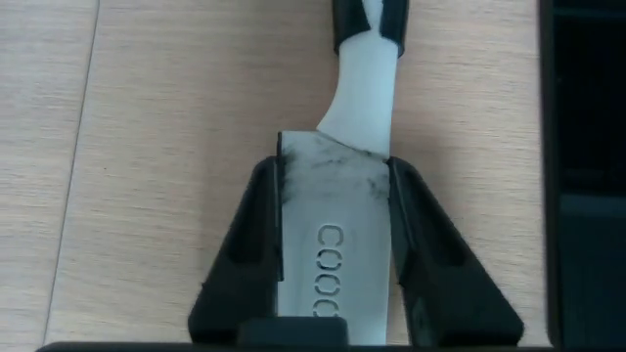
What's the distance from my viewpoint to the surface at (280, 126)?
138mm.
The surface at (213, 187) is how far from the knife @ (364, 98)?
72mm.
I'd like the distance from the camera to the knife @ (364, 98).
123mm.
What's the z-distance of the surface at (27, 336) from the camera?
126mm.
How far away does the surface at (80, 43) sit from the point where this was shot?
147mm.
Depth reading at the surface at (548, 55)?
139mm.
Check whether the distance from the camera to the surface at (161, 138) exceeds 60mm. (Y/N)
Y.
how far away is the surface at (218, 66) from the camera in this shot
144mm.
